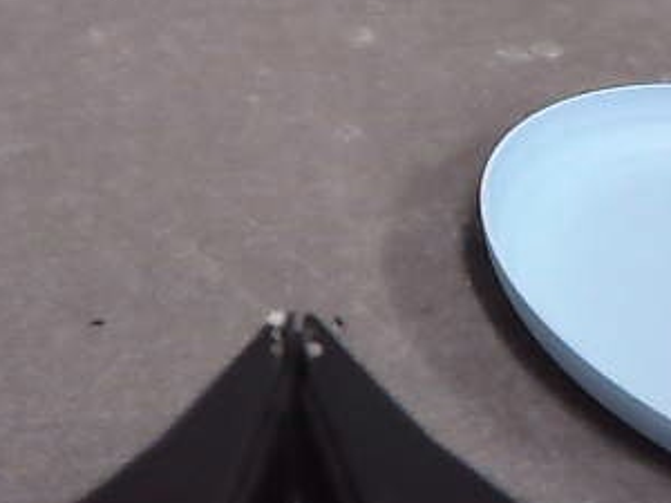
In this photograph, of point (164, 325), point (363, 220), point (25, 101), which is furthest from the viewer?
point (25, 101)

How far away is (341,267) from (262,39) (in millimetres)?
165

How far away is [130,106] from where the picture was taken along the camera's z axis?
40.5 centimetres

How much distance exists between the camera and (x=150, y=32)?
458 millimetres

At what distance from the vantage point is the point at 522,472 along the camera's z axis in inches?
10.92

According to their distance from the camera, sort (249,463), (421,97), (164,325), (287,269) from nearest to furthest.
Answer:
(249,463) → (164,325) → (287,269) → (421,97)

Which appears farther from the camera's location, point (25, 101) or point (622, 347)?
point (25, 101)

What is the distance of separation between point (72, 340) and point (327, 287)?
0.081m

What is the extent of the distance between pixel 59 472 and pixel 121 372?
1.46 inches

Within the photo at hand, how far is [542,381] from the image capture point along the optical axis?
0.998 feet

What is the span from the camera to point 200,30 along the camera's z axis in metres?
0.464

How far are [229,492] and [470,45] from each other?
409 mm

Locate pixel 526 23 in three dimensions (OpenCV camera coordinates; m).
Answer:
(0.094, -0.112, 0.496)

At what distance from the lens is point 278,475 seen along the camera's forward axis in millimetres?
109

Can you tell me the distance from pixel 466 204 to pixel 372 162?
0.041 m

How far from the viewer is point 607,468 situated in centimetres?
28.1

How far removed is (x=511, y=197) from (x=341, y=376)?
247 mm

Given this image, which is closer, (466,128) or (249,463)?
(249,463)

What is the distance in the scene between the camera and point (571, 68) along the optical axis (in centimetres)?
46.2

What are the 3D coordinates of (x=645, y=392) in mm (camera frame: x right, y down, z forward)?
(88, 39, 299)

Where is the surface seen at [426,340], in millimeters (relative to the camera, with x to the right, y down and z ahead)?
(27, 27, 313)

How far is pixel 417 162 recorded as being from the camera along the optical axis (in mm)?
391
